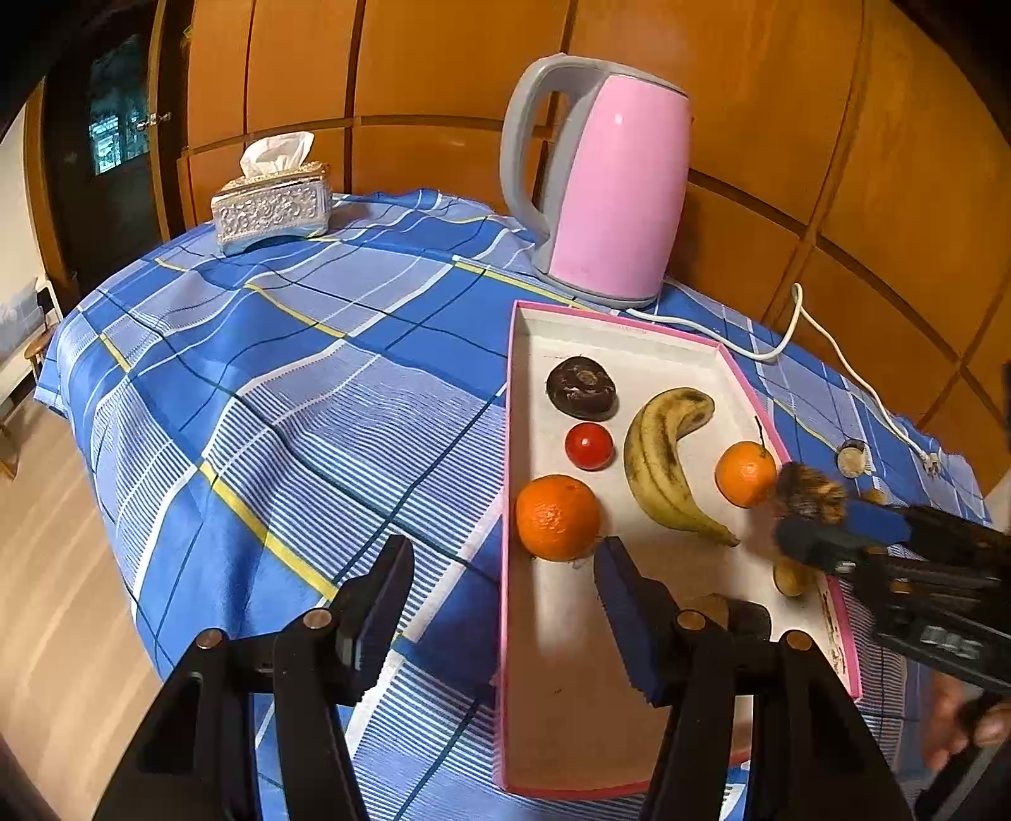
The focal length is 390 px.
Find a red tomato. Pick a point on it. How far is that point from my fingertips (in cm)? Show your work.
Where the fingertips would meet: pixel (501, 540), depth ≈ 13.1 cm
Red tomato: pixel (587, 443), depth ≈ 20.1 cm
Ahead = object depth - fingertip depth = 20.1 - 13.1 = 7.0 cm
Right of the fingertips ≈ 4.5 cm
Down from the fingertips ≈ -3.3 cm
Straight-line distance = sqrt(ahead^2 + right^2 + down^2) = sqrt(7.0^2 + 4.5^2 + (-3.3)^2) = 9.0 cm
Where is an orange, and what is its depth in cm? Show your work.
Pixel: (556, 508)
Opposite edges: (558, 474), (558, 561)
Apparent size = 561 - 474 = 87 px
Physical size ≈ 3.7 cm
Distance from the camera = focal length * physical size / apparent size = 390 * 3.7 / 87 = 16.6 cm
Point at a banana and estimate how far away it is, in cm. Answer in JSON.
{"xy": [654, 474], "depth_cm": 19.1}
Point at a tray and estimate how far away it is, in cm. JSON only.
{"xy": [577, 734], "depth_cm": 12.0}
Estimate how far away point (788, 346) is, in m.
0.410
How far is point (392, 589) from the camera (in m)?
0.092
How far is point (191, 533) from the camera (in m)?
0.154
